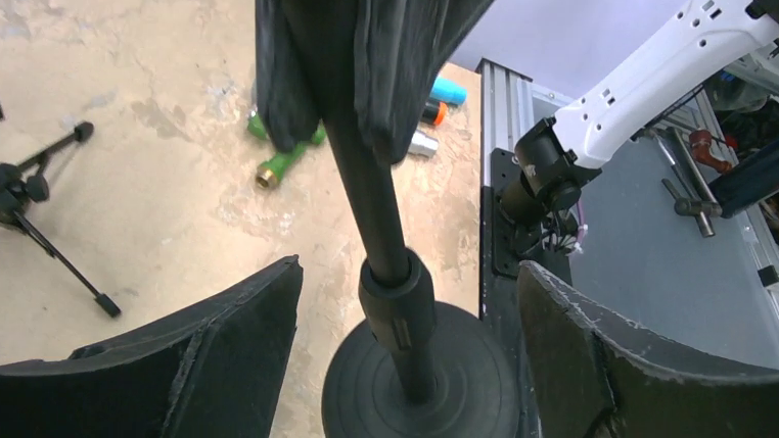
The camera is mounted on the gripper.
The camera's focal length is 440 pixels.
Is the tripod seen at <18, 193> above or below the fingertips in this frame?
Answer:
above
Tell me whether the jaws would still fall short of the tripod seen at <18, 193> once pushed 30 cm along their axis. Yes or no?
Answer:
no
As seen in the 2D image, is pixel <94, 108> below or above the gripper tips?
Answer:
above
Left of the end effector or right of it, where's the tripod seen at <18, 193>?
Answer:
left
